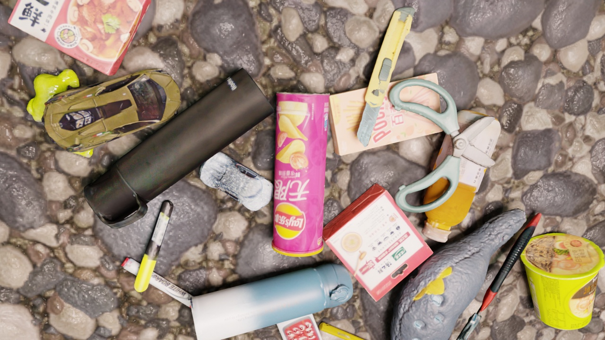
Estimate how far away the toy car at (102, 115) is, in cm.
50.6
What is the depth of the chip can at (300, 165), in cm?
57.2
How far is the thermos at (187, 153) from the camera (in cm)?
53.0
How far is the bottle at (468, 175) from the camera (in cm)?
62.3
